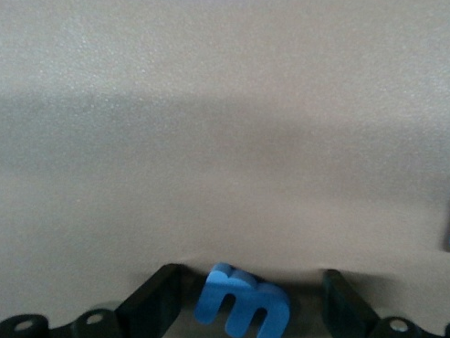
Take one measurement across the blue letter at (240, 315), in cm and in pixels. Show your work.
True span ≈ 2.4 cm
Endpoints: (232, 335), (256, 280)
Span in pixels = √((256 - 232)² + (335 - 280)²) = 60 px
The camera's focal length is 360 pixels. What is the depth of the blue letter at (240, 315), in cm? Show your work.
Distance from the camera = focal length × true span / span in pixels = 360 × 2.4 / 60 = 14.4 cm
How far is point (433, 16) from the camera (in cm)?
13.1
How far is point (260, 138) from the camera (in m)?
0.139
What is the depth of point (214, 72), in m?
0.137
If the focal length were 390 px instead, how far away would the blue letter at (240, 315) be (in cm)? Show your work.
Distance from the camera = focal length × true span / span in pixels = 390 × 2.4 / 60 = 15.6 cm
